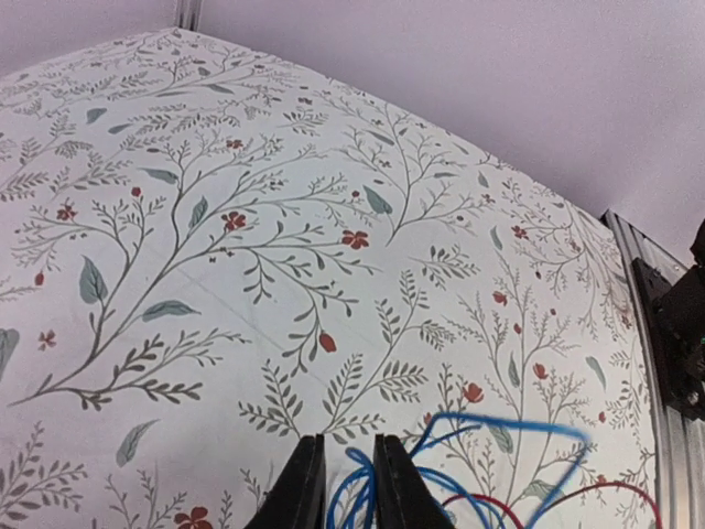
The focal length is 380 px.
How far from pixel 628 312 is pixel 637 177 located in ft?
0.788

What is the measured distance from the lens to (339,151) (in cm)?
30.9

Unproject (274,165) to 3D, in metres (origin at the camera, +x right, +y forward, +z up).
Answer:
(-0.054, 0.267, 0.069)

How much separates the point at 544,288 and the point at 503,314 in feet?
0.203

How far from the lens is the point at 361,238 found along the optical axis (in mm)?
237

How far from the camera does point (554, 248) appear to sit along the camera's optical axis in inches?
12.11

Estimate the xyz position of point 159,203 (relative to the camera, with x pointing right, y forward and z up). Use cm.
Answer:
(-11.5, 20.7, 3.4)

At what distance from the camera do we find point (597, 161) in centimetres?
41.4

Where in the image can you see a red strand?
(616, 484)

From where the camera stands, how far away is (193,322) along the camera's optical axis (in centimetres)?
16.2

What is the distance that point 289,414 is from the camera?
0.146 meters

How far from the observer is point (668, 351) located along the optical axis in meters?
0.246

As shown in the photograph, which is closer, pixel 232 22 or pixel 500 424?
pixel 500 424

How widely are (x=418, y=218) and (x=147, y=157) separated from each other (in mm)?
202

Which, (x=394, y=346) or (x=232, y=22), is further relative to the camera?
(x=232, y=22)

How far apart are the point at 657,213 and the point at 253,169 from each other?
52.9cm

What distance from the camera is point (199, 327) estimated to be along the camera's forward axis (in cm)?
16.1

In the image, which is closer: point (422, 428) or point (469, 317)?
point (422, 428)
